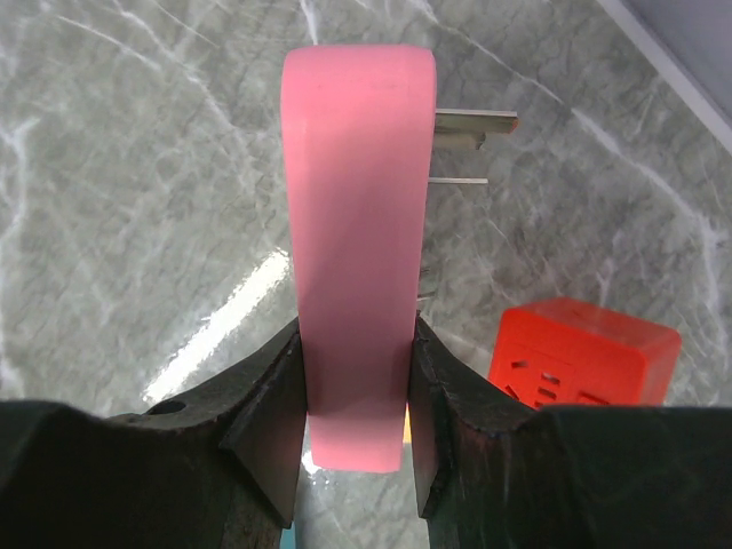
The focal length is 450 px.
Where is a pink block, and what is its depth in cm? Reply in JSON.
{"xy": [356, 206], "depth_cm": 9.1}
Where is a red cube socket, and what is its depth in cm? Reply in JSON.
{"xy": [582, 357], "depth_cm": 17.3}
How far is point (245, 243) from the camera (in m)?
0.24
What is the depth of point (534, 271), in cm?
23.6
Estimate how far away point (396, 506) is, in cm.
26.8
